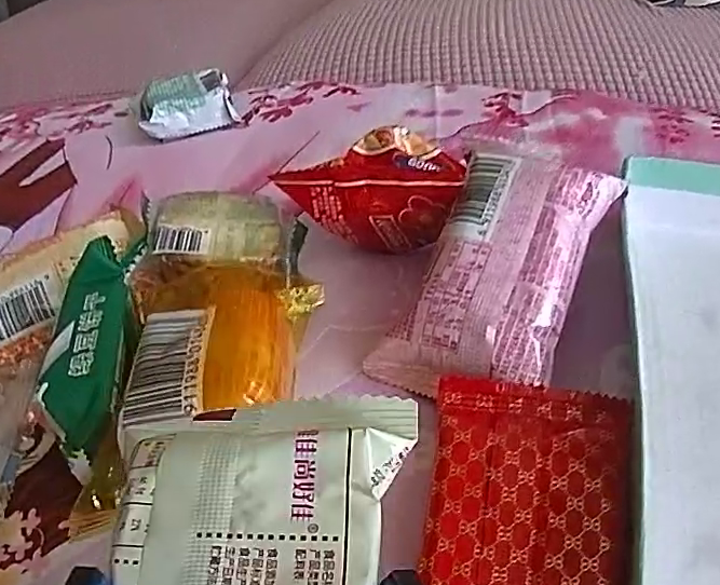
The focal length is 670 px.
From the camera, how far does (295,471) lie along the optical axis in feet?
0.398

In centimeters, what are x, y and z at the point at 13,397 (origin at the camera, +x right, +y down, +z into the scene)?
(-11.2, 3.2, 19.3)

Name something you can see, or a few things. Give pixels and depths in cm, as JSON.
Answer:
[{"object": "red bag", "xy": [376, 198], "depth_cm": 24.5}, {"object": "green packet", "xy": [84, 358], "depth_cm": 19.3}, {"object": "pale white-green snack packet", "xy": [256, 574], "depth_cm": 10.8}, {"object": "pink packet", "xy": [504, 262], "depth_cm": 20.7}, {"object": "orange packet", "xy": [235, 338], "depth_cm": 18.5}, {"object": "patterned red packet", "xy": [531, 543], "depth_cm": 15.5}]

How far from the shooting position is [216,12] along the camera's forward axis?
69.5cm

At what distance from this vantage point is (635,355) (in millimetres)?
182

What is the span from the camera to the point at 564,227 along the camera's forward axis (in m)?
0.211

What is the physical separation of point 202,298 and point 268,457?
0.299ft

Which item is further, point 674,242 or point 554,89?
point 554,89

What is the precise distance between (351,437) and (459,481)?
58mm

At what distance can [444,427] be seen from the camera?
0.186 m

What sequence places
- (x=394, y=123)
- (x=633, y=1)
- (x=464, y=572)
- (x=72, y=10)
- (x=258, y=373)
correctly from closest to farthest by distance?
(x=464, y=572) < (x=258, y=373) < (x=394, y=123) < (x=633, y=1) < (x=72, y=10)

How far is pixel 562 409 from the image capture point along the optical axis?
0.186 metres

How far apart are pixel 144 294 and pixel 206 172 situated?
143mm

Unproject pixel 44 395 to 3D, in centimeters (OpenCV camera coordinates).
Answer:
(-9.6, 3.0, 18.5)

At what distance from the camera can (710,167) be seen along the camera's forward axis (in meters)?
0.248

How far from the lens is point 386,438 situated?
0.418 feet

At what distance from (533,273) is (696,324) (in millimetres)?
71

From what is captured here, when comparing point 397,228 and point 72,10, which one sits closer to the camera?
point 397,228
